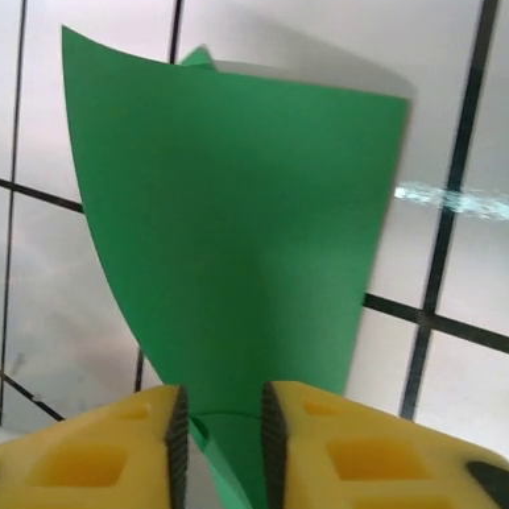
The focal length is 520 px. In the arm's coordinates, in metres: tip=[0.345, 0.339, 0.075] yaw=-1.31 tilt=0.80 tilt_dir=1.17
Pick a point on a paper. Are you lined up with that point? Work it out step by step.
Paper: pixel (241, 239)
Where the gripper would land if it went straight down: (372, 339)
Offset right in the image ~ -0.035 m
Offset up in the image ~ 0.027 m
Image right, in the arm's axes = (cos(yaw), sin(yaw)) = (cos(-1.31), sin(-1.31)) = (0.258, -0.966)
Image up, in the arm's axes = (-sin(yaw), cos(yaw)) = (0.966, 0.258)
Move = offset right * image right + offset up * image up = -0.035 * (0.258, -0.966) + 0.027 * (0.966, 0.258) = (0.017, 0.041) m
New position = tip + move = (0.345, 0.339) + (0.017, 0.041) = (0.362, 0.380) m
Distance to move = sqrt(0.017**2 + 0.041**2) = 0.044 m
Lined up (within 0.02 m)? 0.044 >= 0.02, so no
